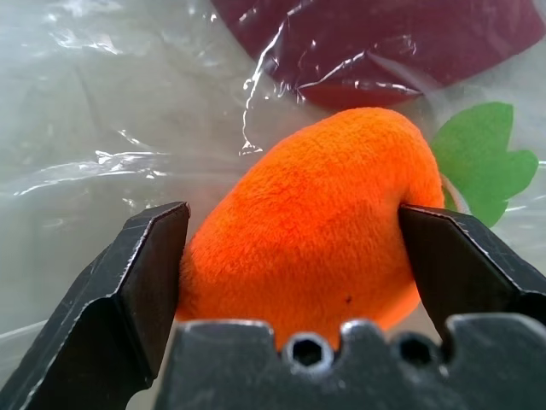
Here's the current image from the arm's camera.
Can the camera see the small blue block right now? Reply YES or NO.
NO
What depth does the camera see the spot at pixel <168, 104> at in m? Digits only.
0.122
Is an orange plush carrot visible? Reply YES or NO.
YES
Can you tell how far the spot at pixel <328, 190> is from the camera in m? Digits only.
0.088
